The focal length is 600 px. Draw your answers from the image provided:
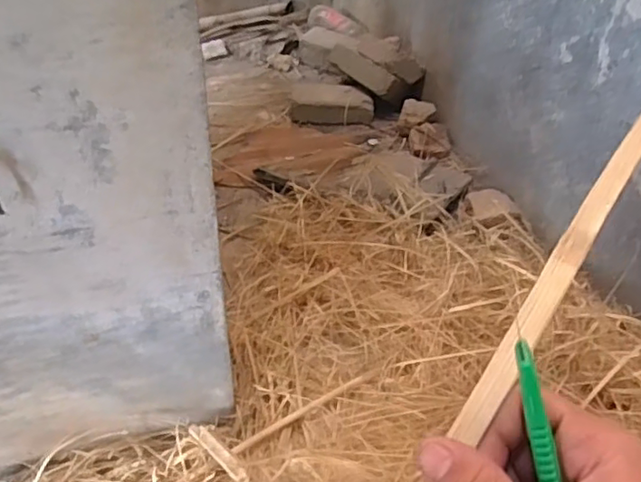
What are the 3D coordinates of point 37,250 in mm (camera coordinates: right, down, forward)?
(-269, 9, 566)

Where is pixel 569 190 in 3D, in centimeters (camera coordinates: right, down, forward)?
(46.5, -9.4, 111.2)

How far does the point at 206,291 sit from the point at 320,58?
1161 millimetres

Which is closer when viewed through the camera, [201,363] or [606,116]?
[201,363]

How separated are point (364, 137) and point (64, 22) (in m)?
1.07

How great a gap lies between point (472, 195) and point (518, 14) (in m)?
0.37

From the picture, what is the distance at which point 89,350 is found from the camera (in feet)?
2.26

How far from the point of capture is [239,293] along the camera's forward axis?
3.469 ft

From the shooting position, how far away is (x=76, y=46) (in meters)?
0.46

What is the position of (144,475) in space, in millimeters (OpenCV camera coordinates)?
(-241, 321, 817)

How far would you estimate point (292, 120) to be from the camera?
149.3cm

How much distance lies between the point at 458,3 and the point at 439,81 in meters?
0.20

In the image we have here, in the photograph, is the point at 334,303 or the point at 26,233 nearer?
the point at 26,233

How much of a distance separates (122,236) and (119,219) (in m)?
0.02

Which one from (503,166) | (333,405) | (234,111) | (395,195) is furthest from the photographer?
(234,111)

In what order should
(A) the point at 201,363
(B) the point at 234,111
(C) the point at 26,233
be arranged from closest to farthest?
(C) the point at 26,233
(A) the point at 201,363
(B) the point at 234,111

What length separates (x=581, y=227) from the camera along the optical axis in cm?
30.5

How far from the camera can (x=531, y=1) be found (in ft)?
3.64

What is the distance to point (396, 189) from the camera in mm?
1169

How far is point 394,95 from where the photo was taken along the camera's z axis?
1480mm

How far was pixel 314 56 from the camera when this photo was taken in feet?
5.54

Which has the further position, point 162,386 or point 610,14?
point 610,14

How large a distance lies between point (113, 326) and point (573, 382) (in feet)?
2.06
